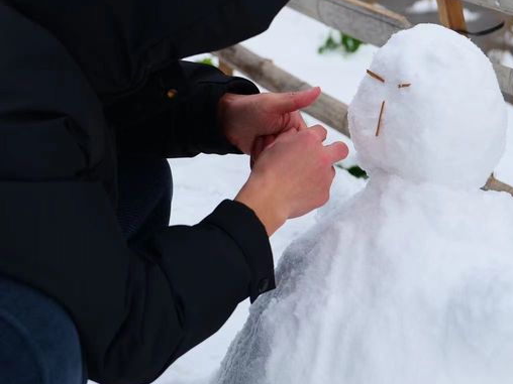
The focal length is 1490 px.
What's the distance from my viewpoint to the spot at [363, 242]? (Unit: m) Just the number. 1.78
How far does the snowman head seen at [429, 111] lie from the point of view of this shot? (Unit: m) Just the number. 1.79
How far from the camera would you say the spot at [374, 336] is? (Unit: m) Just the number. 1.70
